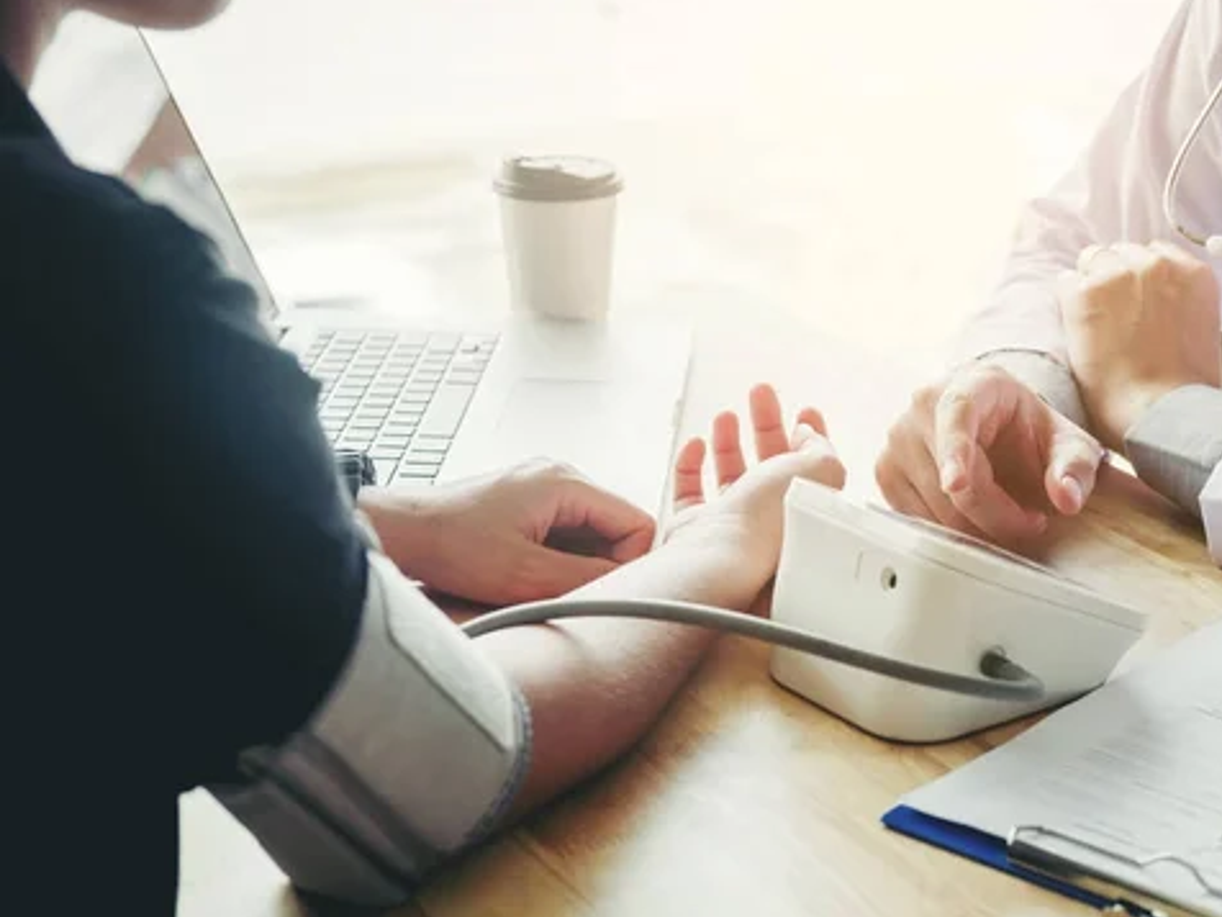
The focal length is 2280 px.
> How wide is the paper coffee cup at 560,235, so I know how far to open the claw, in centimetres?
6.9 cm
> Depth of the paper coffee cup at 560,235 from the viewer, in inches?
55.8 in
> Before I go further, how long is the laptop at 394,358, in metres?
0.429 m
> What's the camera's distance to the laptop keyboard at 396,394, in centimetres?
130.5 cm
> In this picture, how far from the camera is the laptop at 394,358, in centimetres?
135.2 cm
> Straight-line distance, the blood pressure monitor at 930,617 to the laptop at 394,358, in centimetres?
50.7 cm
